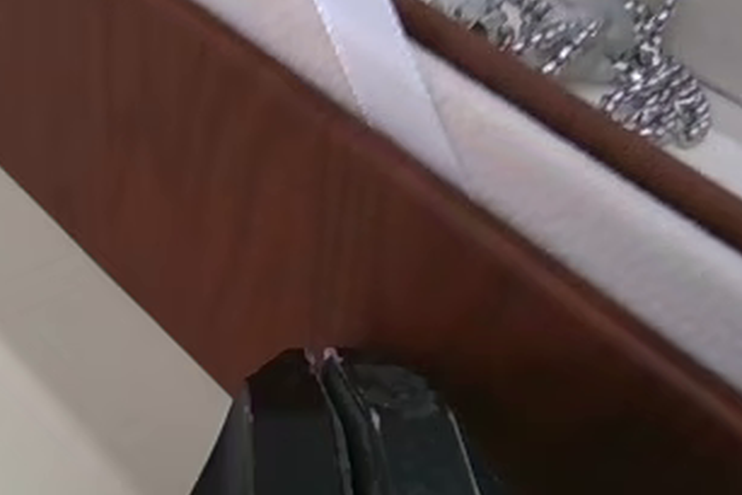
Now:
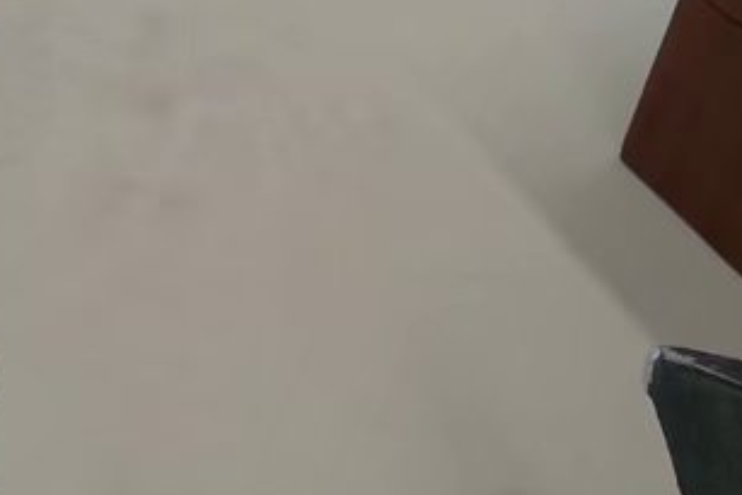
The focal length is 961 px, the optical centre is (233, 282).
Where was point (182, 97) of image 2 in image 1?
out of view
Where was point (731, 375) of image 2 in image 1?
on the gripper
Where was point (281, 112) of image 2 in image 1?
out of view
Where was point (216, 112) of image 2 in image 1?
out of view
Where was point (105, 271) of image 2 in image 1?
out of view
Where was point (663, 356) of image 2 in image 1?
on the gripper
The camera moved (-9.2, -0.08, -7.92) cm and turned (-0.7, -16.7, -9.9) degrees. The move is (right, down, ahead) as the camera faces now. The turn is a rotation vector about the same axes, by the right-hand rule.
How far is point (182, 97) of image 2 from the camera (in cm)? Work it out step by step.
Same point in image 1: out of view, so can't triangulate
Depth ≈ 26.8 cm
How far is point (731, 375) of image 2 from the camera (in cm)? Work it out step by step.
Same point in image 1: it moves with the camera, so can't triangulate
Depth ≈ 8.3 cm
